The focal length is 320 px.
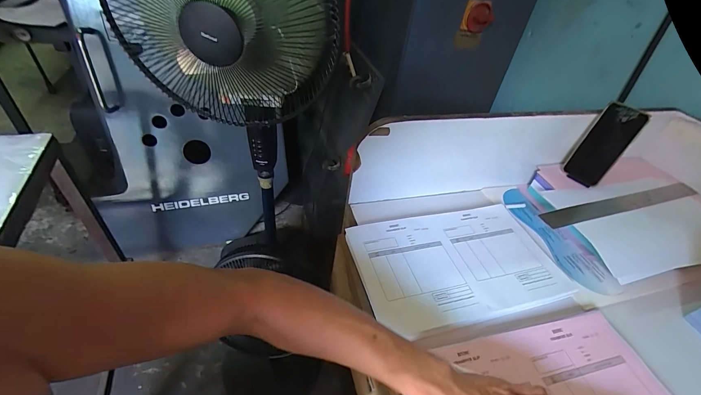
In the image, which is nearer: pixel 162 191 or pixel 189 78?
pixel 189 78

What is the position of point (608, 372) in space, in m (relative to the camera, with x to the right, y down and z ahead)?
(0.367, 0.249, 0.456)

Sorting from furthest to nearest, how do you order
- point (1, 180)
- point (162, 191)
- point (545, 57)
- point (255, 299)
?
point (162, 191), point (545, 57), point (1, 180), point (255, 299)

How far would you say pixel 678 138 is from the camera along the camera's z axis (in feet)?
2.608

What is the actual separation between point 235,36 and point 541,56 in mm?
1069

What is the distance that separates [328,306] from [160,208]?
4.452 ft

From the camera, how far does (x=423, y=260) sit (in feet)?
1.869

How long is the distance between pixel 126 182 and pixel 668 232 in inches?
70.29

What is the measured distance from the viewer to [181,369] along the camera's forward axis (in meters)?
1.165

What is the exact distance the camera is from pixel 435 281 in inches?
21.15

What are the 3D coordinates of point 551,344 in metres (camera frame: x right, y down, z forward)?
(0.300, 0.219, 0.478)

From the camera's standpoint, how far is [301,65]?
2.107 ft

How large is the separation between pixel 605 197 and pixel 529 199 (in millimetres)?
150

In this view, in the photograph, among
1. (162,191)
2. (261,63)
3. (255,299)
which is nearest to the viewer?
(255,299)

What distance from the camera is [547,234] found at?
680 mm

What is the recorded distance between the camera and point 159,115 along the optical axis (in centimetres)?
128.1

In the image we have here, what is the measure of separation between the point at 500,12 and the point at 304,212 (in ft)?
4.129

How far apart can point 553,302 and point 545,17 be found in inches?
39.68

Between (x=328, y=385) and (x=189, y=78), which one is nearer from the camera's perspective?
(x=189, y=78)

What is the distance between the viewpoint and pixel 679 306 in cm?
57.4

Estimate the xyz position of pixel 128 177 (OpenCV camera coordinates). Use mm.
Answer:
(-979, -87, 1436)

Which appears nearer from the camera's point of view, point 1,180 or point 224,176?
point 1,180

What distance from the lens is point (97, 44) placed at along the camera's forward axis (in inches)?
46.22
